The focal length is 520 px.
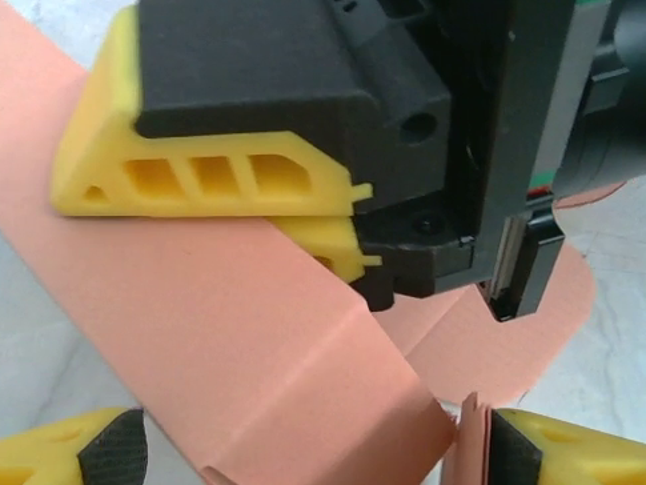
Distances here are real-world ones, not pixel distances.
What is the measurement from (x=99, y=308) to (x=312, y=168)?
0.149 feet

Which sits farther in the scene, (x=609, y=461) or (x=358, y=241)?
(x=358, y=241)

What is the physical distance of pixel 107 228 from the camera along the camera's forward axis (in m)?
0.10

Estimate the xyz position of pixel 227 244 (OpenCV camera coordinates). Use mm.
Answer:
(-18, 0, 96)

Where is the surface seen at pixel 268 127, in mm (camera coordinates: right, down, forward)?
(-8, -17, 79)

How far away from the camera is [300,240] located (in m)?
0.10

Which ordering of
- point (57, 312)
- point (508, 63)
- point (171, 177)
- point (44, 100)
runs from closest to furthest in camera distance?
1. point (508, 63)
2. point (171, 177)
3. point (44, 100)
4. point (57, 312)

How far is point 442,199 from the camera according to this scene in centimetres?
10.3

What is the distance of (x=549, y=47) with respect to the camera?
0.227 ft

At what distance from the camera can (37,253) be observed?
0.323ft

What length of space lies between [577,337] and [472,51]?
15.1 centimetres

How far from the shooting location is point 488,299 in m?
0.13

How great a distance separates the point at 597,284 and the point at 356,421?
15.4 centimetres

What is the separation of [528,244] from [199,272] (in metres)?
0.07

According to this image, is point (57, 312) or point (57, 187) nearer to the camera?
point (57, 187)

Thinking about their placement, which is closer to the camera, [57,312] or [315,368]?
[315,368]

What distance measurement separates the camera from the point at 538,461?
0.235ft

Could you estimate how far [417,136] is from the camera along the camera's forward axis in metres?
0.08

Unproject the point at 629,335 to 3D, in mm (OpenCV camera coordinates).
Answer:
(112, 34, 194)

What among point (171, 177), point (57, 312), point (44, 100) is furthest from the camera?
point (57, 312)

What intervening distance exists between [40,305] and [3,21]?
11.2cm

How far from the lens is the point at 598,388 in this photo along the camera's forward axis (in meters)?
0.18

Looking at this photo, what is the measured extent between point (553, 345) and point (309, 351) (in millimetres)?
139
